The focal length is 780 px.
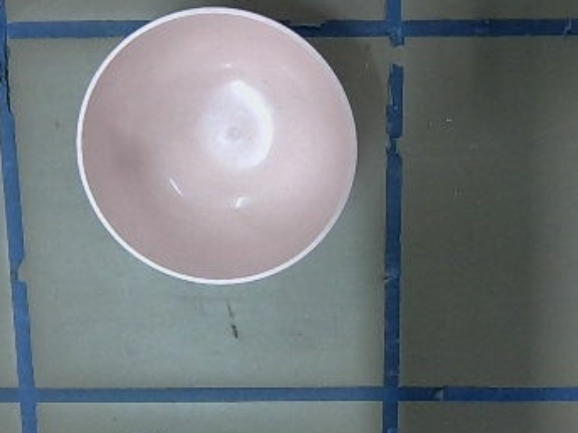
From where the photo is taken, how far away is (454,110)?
47.0 cm

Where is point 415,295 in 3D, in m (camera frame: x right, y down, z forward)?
(0.081, 0.051, 0.500)

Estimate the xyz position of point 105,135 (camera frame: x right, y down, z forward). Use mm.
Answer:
(-101, -45, 435)

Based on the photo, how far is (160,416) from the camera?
530 millimetres

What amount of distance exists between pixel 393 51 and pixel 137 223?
181mm

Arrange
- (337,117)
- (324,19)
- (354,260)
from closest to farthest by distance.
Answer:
(337,117) < (324,19) < (354,260)

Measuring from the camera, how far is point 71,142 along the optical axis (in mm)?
489

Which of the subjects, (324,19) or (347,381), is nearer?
(324,19)

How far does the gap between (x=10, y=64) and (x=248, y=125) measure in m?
0.149

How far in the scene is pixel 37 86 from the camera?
0.482m

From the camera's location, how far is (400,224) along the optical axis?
489 mm

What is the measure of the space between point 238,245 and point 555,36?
226 millimetres

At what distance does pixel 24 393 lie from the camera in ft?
1.744

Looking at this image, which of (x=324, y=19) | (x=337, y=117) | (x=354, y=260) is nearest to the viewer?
(x=337, y=117)

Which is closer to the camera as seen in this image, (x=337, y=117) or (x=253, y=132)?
(x=337, y=117)

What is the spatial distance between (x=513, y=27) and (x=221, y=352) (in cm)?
27.5

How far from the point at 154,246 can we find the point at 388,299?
6.14 inches

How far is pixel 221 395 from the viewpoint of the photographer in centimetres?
52.4

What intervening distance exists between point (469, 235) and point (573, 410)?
5.52 inches

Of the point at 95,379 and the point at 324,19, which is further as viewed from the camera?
the point at 95,379

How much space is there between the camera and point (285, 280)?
0.503 m

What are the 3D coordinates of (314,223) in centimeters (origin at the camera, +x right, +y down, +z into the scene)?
(1.4, 0.4, 43.2)

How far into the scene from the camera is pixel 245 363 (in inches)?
20.38
